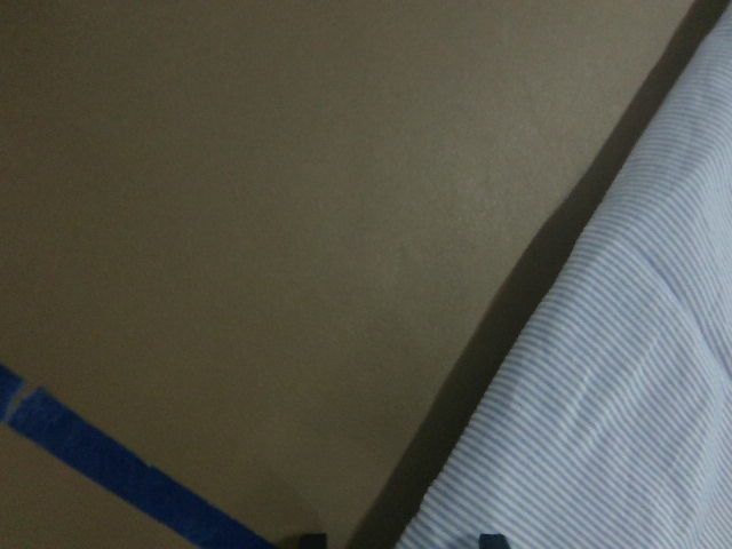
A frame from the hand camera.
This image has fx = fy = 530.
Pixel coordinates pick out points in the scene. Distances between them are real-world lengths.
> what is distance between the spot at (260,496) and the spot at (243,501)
A straight line from the spot at (260,496) to the spot at (243,501) would be 0.5 centimeters long.
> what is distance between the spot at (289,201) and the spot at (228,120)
A straight line from the spot at (289,201) to the spot at (228,120) would be 2.7 centimeters long.
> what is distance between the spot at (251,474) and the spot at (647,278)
A straight line from the spot at (251,474) to the spot at (647,278) would be 15.0 centimeters long.
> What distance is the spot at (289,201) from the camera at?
Relative to the camera, the spot at (289,201) sits at a depth of 14.8 centimeters.
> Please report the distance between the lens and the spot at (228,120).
The spot at (228,120) has a depth from the camera of 14.2 centimeters.
